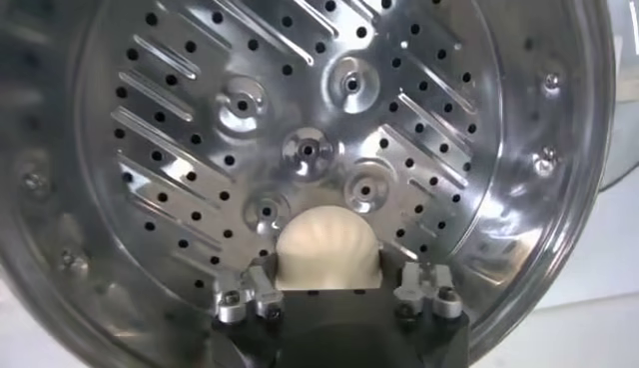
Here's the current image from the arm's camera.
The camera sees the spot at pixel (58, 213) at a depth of seven inches.
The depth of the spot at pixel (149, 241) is nine inches.
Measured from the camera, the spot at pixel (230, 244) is nine inches away.
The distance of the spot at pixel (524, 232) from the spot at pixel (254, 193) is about seven inches.
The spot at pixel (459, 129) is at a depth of nine inches.
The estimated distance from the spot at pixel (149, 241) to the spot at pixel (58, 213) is two inches.
